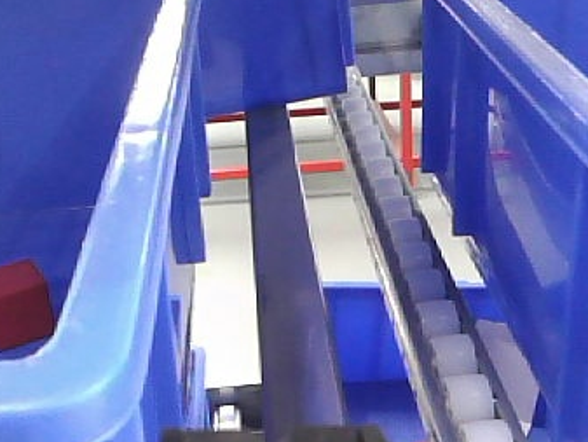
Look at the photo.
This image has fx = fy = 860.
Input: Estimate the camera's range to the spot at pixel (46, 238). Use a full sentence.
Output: The spot at pixel (46, 238) appears at a camera distance of 59.7 centimetres.
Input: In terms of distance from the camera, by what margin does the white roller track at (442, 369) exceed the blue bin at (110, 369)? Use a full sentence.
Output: Behind the blue bin at (110, 369), at a greater camera distance, sits the white roller track at (442, 369), by 28.7 centimetres.
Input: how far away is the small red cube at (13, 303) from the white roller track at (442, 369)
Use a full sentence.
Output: distance from the white roller track at (442, 369) to the small red cube at (13, 303) is roughly 23.9 centimetres
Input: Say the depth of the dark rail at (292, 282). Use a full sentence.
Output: The distance between the lens and the dark rail at (292, 282) is 49.6 centimetres.
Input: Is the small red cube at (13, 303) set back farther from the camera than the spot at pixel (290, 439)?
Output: Yep.
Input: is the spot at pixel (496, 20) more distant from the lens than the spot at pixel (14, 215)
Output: Nope.
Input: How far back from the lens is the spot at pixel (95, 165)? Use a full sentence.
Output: From the viewpoint of this photo, the spot at pixel (95, 165) is 63.1 centimetres away.
